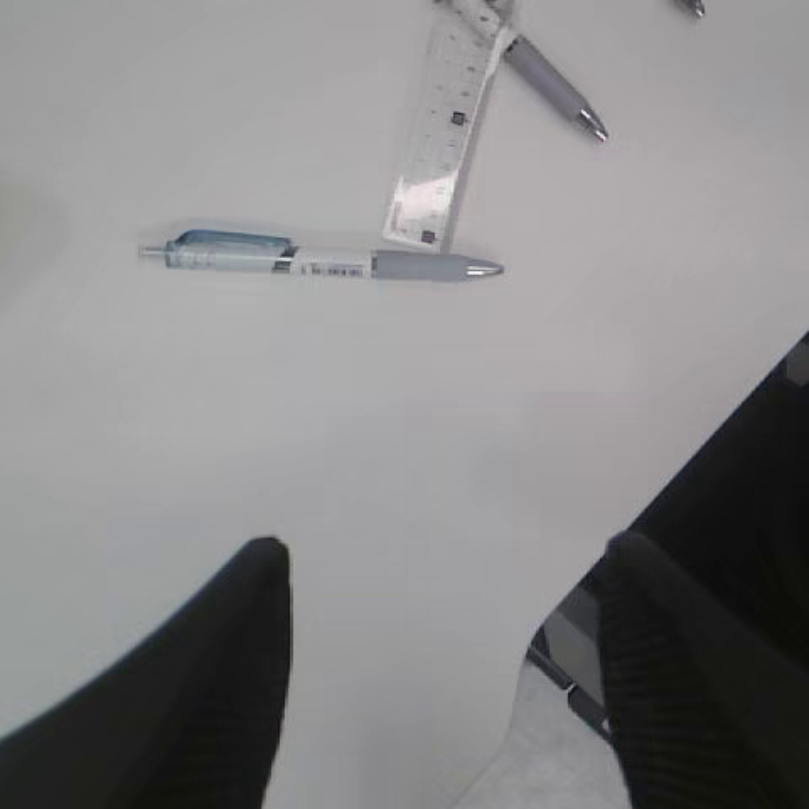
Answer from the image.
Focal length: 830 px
Q: To switch this shot from landscape to portrait, suppose you rotate it a quarter turn to the right, clockwise. Would the ruler near (444, 142) then sit below or above the blue pen near (316, 260)?
A: below
Q: If the ruler near (444, 142) and the blue pen near (316, 260) were both pushed leftward across the camera's view, which of the ruler near (444, 142) or the blue pen near (316, 260) would be in the lead?
A: the blue pen
